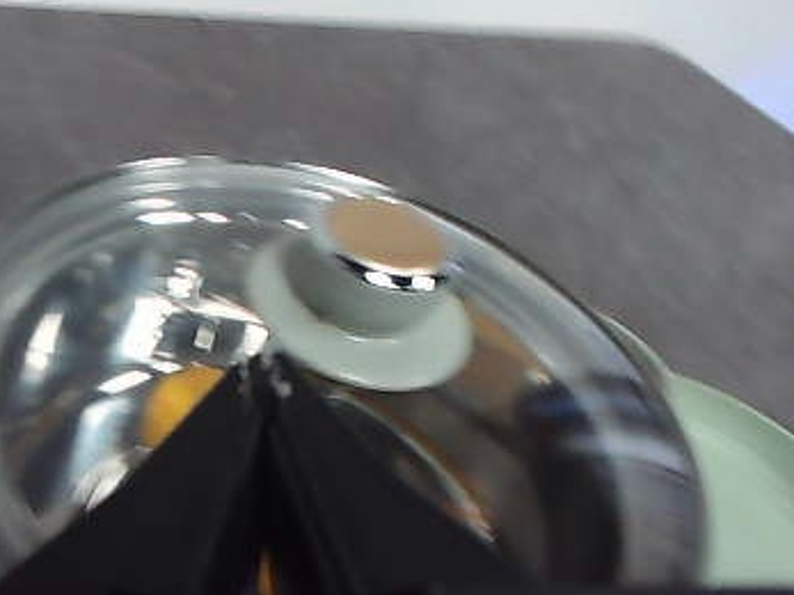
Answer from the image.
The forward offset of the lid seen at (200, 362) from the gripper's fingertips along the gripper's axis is 22.5 centimeters.
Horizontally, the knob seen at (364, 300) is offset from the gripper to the right.
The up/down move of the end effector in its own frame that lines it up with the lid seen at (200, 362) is 12.8 centimeters down.
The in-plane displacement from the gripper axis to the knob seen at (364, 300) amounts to 2.8 centimeters to the right and 6.0 centimeters down.
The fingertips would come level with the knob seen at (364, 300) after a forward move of 14.1 centimeters.
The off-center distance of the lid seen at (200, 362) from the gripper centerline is 2.3 centimeters to the left.
